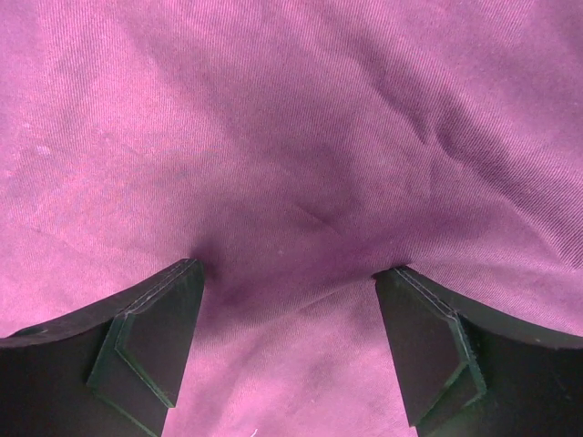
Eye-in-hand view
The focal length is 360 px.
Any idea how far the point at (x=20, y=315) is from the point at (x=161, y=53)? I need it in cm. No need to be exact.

I'd say 14 centimeters.

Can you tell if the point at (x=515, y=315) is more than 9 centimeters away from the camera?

Yes.

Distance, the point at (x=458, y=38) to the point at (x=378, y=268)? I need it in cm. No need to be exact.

About 8 centimeters.

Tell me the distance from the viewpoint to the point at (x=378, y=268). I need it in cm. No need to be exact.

14 centimeters from the camera.

